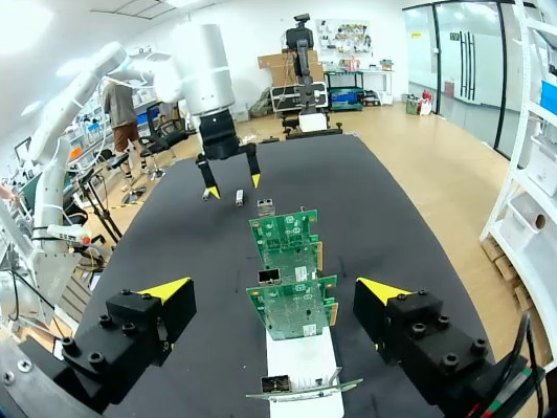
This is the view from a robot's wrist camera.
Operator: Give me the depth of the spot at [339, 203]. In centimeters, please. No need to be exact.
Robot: 44
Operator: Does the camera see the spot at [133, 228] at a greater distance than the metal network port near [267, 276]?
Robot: Yes
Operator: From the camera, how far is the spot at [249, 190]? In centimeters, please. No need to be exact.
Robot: 53
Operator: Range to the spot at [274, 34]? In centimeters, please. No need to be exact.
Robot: 289
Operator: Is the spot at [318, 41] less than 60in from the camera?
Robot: No
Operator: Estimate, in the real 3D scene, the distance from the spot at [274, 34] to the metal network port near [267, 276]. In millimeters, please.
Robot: 4069
